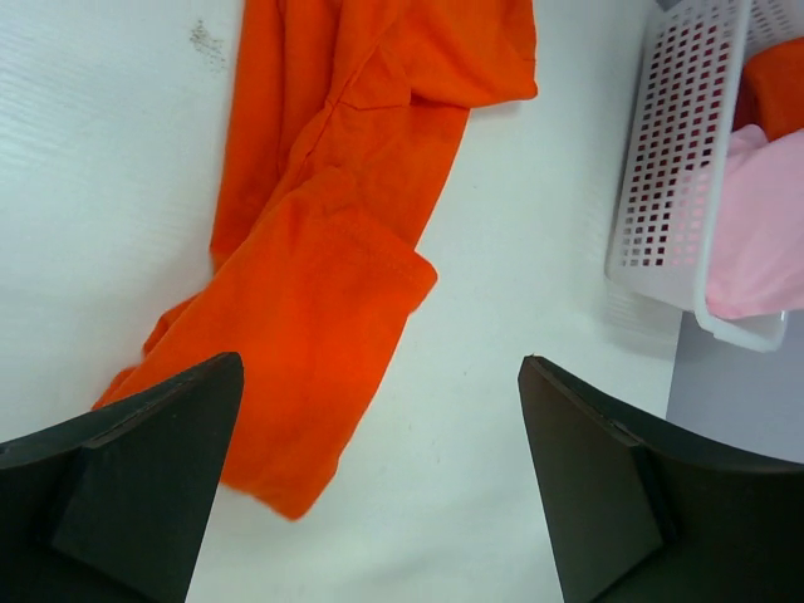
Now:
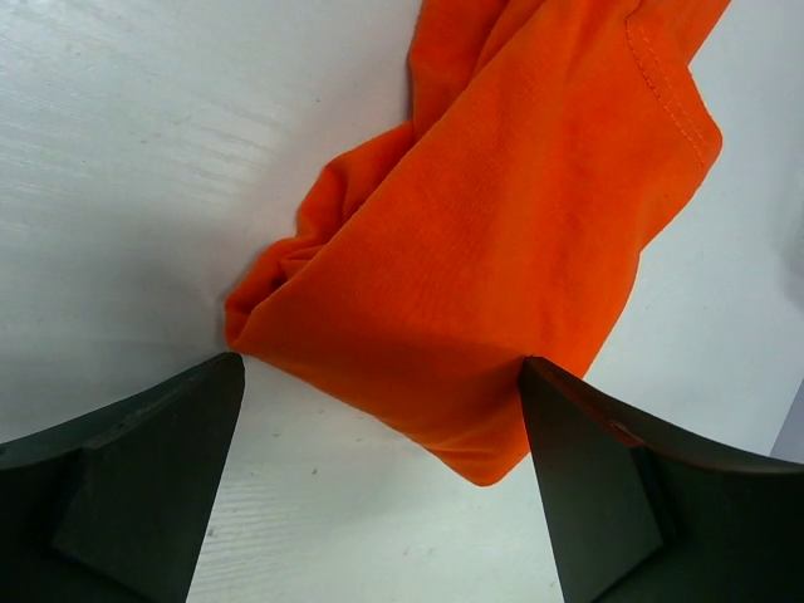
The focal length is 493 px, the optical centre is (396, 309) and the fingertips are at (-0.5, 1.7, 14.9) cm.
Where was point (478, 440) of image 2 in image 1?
[272, 483]
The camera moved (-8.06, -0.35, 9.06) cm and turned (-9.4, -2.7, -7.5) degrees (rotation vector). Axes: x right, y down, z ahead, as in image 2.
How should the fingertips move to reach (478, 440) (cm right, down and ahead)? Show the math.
Same point in image 1: (272, 483)
Lens distortion: small
With the camera's turn undone = (272, 483) rotated by (9.4, 2.7, 7.5) degrees = (285, 380)
Disparity in x = 285 − 478 = -193 px
Pixels from centre = 285 − 396 = -111 px
Depth = (focal length × move right − pixels from centre × move ahead) ÷ disparity = (493 × (-8.06) − (-111) × 9.06) ÷ (-193) = (-3973.58 − (-1005.66)) ÷ (-193) = -2967.92 ÷ (-193) = 15.4 cm
Right of the camera = (x − centre x) × depth ÷ focal length = (478 − 396) × 15.4 ÷ 493 = 2.6 cm
Down from the camera = (y − centre y) × depth ÷ focal length = (440 − 309) × 15.4 ÷ 493 = 4.1 cm
From the fingertips = (right, down, depth) − fingertips = (2.6, 4.1, 15.4) − (-0.5, 1.7, 14.9) = (3.1, 2.4, 0.5) cm
Between the fingers? maybe
